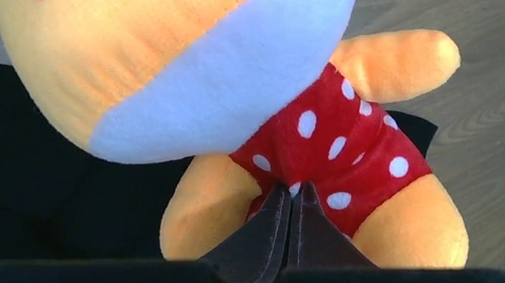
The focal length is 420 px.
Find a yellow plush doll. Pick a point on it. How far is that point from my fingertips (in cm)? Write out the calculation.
Where the fingertips would meet: pixel (295, 189), depth ~ 14.9 cm
Yellow plush doll: pixel (173, 10), depth ~ 9.0 cm
Ahead = object depth - fingertip depth = 9.0 - 14.9 = -5.9 cm
Right of the fingertips ~ -2.4 cm
Down from the fingertips ~ -4.6 cm
Straight-line distance = sqrt(ahead**2 + right**2 + down**2) = sqrt((-5.9)**2 + (-2.4)**2 + (-4.6)**2) = 7.9 cm
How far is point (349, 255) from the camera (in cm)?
8.2
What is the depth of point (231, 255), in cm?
8.1
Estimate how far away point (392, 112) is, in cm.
35.8
